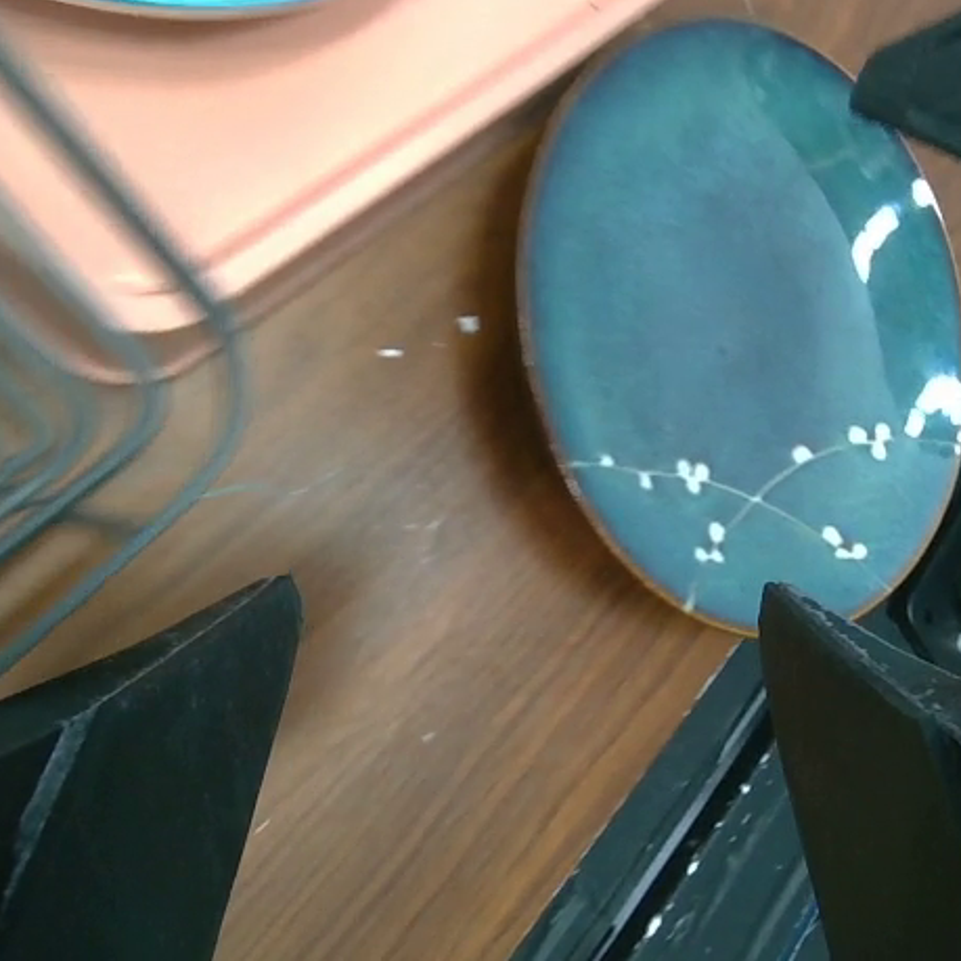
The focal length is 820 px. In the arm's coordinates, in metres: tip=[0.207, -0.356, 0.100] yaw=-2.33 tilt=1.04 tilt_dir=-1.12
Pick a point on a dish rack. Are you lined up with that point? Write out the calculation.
Dish rack: pixel (9, 449)
Where the gripper would land if lowered straight down: (362, 579)
Gap right in the image ≈ -0.083 m
Gap up in the image ≈ 0.031 m
Image right, in the arm's axes = (cos(yaw), sin(yaw)) = (cos(-2.33), sin(-2.33)) = (-0.688, -0.725)
Image up, in the arm's axes = (-sin(yaw), cos(yaw)) = (0.725, -0.688)
Move = gap right × image right + gap up × image up = -0.083 × (-0.688, -0.725) + 0.031 × (0.725, -0.688) = (0.080, 0.039) m
Target = tip + move = (0.207, -0.356) + (0.080, 0.039) = (0.287, -0.317) m
Length of the move = √(0.080² + 0.039²) = 0.089 m
Lined up (within 0.02 m)? 0.089 ≥ 0.02, so no
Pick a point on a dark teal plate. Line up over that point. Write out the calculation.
Dark teal plate: pixel (740, 302)
Where the gripper would land if lowered straight down: (362, 579)
Gap right in the image ≈ 0.138 m
Gap up in the image ≈ 0.099 m
Image right, in the arm's axes = (cos(yaw), sin(yaw)) = (cos(-2.33), sin(-2.33)) = (-0.688, -0.725)
Image up, in the arm's axes = (-sin(yaw), cos(yaw)) = (0.725, -0.688)
Move = gap right × image right + gap up × image up = 0.138 × (-0.688, -0.725) + 0.099 × (0.725, -0.688) = (-0.023, -0.168) m
Target = tip + move = (0.207, -0.356) + (-0.023, -0.168) = (0.184, -0.524) m
Length of the move = √((-0.023)² + (-0.168)²) = 0.170 m
Lined up before the move (within 0.02 m)? 0.170 ≥ 0.02, so no
